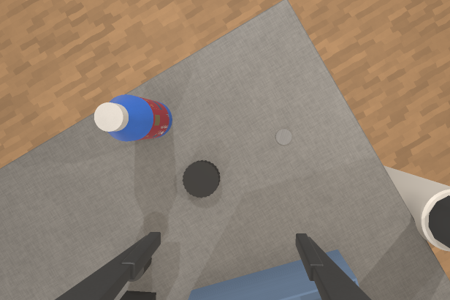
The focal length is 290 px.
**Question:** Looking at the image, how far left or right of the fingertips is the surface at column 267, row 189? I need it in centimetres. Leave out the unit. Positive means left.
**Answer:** -3.9

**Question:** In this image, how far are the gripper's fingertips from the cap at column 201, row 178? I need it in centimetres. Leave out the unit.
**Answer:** 26.0

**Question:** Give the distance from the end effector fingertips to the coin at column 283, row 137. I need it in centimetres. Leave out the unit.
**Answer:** 27.6

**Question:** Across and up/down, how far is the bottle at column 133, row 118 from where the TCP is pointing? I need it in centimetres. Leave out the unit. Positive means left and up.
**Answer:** [11.6, 7.1]

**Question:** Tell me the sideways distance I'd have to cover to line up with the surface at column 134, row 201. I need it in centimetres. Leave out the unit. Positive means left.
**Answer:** 15.9

